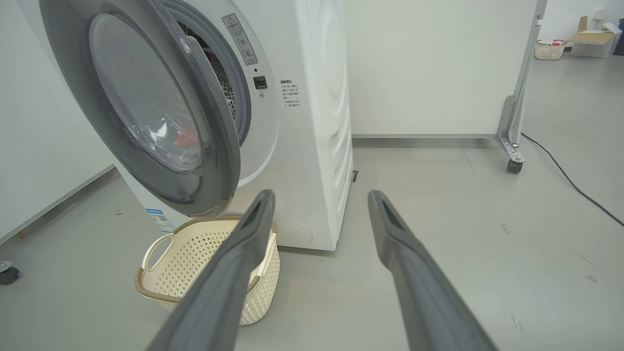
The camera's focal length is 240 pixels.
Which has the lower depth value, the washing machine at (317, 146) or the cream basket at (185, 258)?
the washing machine
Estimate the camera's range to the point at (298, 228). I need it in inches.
24.0 inches
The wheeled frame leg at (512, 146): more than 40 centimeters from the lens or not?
yes
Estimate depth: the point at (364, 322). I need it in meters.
0.500 meters
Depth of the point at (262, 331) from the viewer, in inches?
20.3 inches
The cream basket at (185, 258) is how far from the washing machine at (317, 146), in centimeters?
46.7 centimeters
